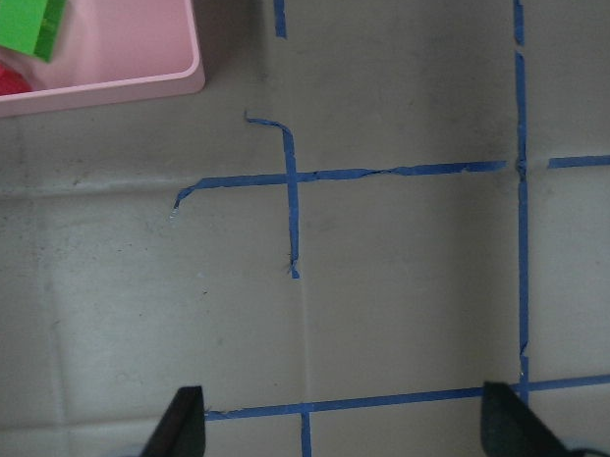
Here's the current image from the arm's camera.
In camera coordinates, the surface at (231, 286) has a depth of 45.9 centimetres.
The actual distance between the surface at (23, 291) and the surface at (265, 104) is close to 29.9 centimetres.
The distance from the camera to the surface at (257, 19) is 43.5 centimetres.
